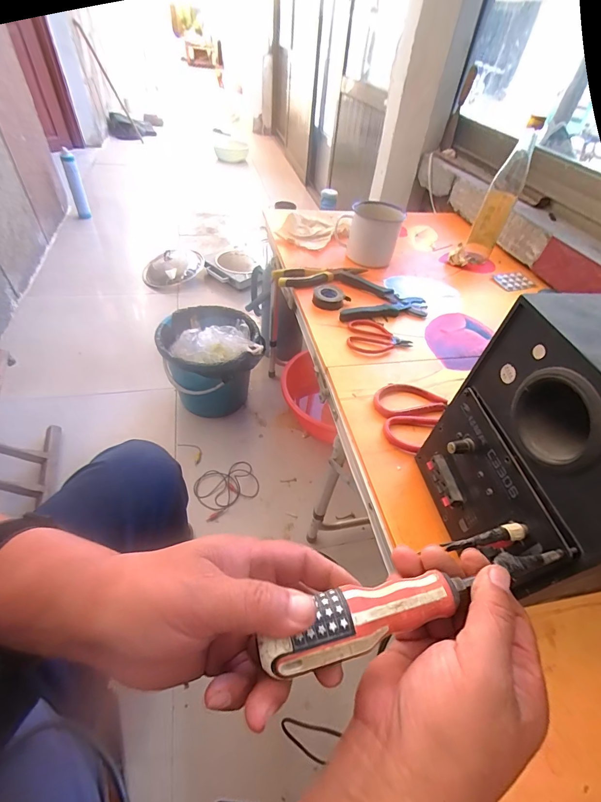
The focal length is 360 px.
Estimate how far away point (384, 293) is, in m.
0.646
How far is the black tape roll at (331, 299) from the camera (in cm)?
63.1
